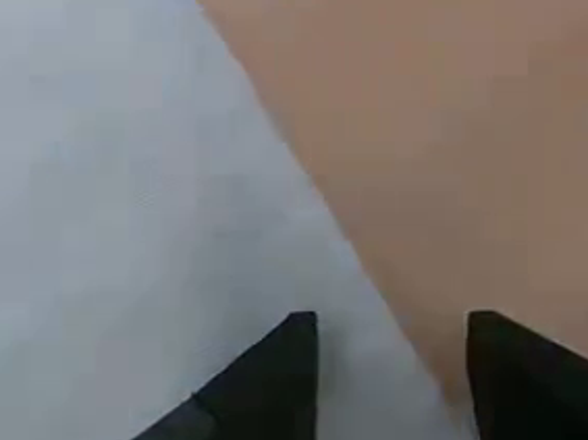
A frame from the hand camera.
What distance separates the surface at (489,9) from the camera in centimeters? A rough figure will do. 13 cm from the camera.
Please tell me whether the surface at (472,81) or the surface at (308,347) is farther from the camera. The surface at (472,81) is the farther one.
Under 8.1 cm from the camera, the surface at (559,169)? No.
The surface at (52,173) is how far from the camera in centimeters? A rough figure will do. Estimated at 13 cm.
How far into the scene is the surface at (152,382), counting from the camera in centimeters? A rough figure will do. I'd say 12 cm.
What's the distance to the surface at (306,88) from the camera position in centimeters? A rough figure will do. Looks like 13 cm.
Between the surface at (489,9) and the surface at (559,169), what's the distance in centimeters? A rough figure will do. About 4 cm apart.
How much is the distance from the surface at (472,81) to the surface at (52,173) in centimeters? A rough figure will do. Roughly 8 cm.
